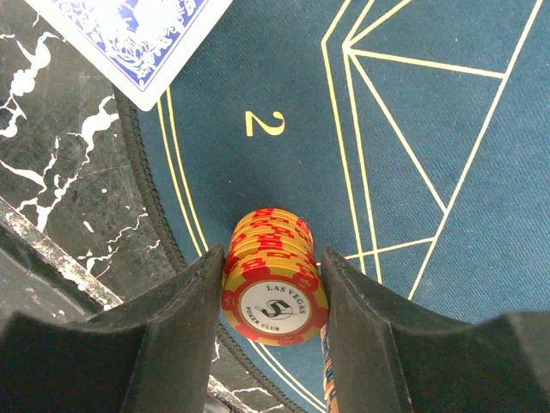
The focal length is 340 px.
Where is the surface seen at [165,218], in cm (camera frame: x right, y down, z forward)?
(-5.5, 0.4, 16.8)

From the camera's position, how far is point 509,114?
12.9 cm

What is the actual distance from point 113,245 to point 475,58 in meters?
0.190

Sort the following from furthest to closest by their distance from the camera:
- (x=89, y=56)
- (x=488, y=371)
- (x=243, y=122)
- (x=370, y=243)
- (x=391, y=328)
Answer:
(x=370, y=243)
(x=243, y=122)
(x=89, y=56)
(x=391, y=328)
(x=488, y=371)

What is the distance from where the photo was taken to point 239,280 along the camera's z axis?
4.80 inches

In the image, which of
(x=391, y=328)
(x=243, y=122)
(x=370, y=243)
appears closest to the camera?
(x=391, y=328)

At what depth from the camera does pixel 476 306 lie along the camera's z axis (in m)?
0.174

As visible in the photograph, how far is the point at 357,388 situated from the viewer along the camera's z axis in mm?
82

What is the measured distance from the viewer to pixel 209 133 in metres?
0.145

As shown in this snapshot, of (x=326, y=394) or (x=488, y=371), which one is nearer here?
(x=488, y=371)

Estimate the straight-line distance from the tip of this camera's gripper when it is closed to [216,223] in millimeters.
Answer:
35

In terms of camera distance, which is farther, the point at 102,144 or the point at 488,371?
the point at 102,144

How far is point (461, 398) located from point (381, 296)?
46 millimetres

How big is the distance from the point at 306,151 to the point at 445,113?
5.7 cm

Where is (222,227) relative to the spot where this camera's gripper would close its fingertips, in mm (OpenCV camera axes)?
(-25, -11, 18)

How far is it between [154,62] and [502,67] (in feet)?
0.407

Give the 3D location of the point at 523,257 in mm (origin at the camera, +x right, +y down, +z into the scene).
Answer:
(118, 23, 158)

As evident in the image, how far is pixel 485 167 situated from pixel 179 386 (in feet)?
0.457

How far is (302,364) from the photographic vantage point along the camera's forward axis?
208mm

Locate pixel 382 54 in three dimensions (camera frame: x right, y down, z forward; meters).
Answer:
(0.040, -0.057, 0.124)

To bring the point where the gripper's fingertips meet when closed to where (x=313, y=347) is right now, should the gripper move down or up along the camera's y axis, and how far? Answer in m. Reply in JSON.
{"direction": "down", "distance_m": 0.062}

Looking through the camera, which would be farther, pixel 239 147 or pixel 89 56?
pixel 239 147

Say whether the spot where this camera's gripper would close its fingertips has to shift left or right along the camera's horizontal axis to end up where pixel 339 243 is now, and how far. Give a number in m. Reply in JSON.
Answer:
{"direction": "right", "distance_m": 0.032}

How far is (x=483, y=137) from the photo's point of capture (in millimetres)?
134

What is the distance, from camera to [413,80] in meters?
0.127

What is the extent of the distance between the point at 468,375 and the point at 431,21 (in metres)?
0.119

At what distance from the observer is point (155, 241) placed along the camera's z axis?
0.592 ft
